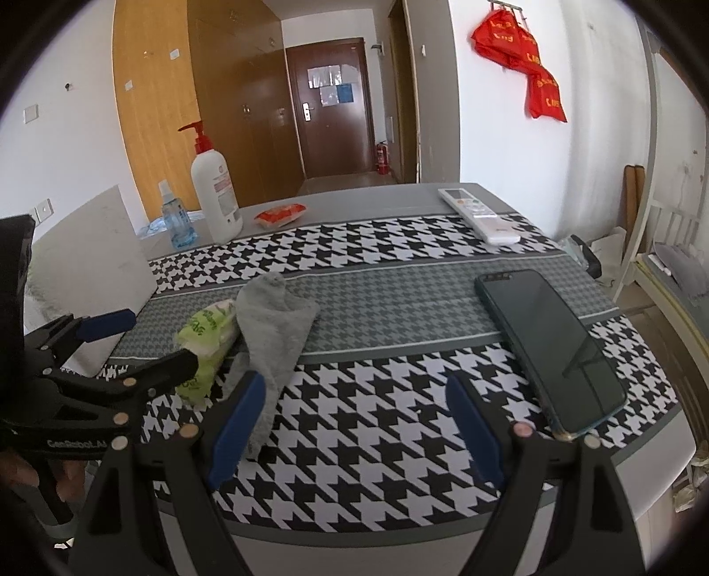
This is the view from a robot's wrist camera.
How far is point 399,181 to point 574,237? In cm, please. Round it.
204

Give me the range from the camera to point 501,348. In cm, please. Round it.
18

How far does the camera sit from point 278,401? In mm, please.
168

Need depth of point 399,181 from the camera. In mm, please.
2800

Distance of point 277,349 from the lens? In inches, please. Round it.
7

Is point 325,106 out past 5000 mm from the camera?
No

